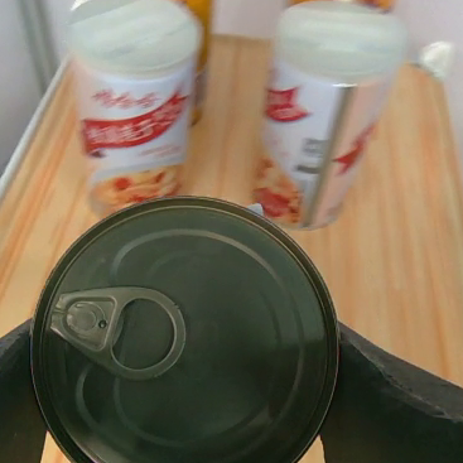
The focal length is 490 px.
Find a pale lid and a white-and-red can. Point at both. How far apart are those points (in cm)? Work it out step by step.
Pale lid: at (131, 34), depth ≈ 23.2 cm
White-and-red can: at (339, 53), depth ≈ 23.5 cm
Gap across the image ≈ 10.0 cm
Depth gap = 23.5 - 23.2 = 0.3 cm
Total distance = √(gap across the image² + depth gap²) = √(10.0² + 0.3²) = 10.0 cm
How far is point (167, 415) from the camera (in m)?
0.117
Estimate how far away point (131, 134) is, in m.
0.254
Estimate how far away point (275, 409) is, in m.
0.118
